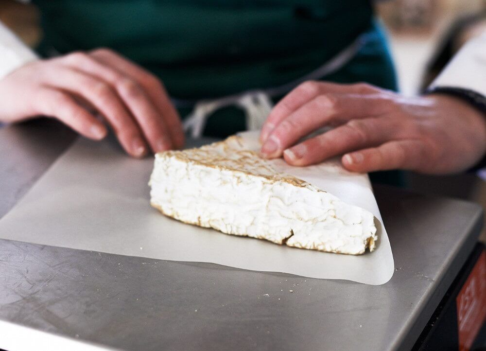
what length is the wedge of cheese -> Estimated 15.5 cm.
